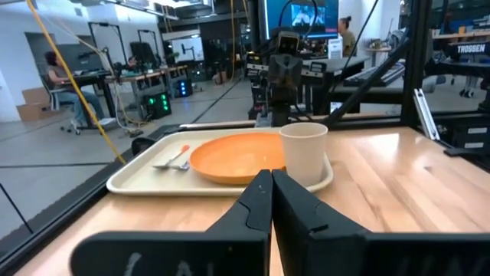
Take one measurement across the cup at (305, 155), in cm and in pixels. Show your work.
Real span ≈ 7.3 cm
Opposite edges: (284, 155), (325, 155)
Span in the image = 325 - 284 = 41 px
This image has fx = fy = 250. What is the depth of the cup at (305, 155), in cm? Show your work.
Distance from the camera = focal length * real span / span in the image = 250 * 7.3 / 41 = 44.5 cm
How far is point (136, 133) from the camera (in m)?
4.024
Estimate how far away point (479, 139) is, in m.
0.654
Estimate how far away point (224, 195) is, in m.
0.454
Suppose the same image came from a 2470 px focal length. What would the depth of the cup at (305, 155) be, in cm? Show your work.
Distance from the camera = focal length * real span / span in the image = 2470 * 7.3 / 41 = 439.8 cm
